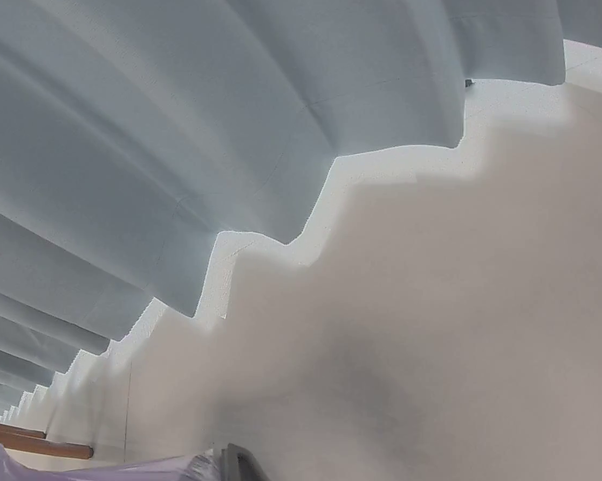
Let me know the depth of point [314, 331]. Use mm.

277 mm

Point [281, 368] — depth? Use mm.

269 mm

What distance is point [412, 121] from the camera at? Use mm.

310 mm

